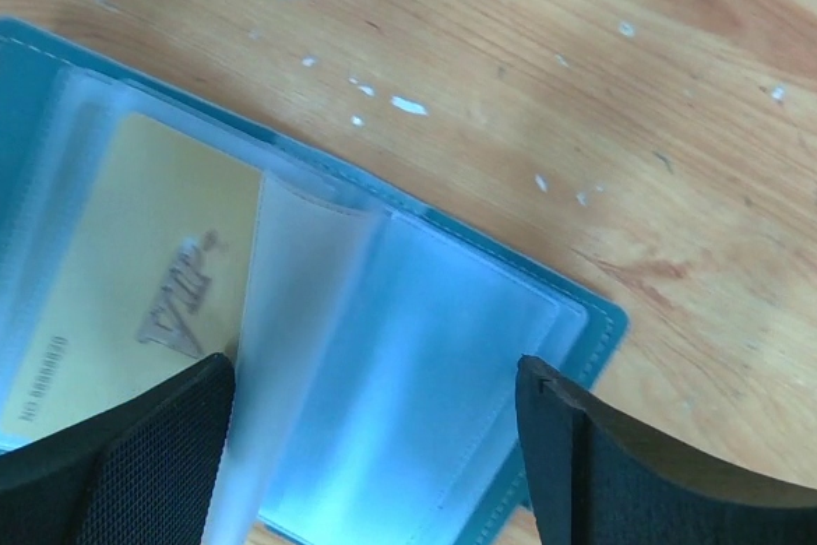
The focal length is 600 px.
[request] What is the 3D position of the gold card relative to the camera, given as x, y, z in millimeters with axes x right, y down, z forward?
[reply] (-59, 4, 139)
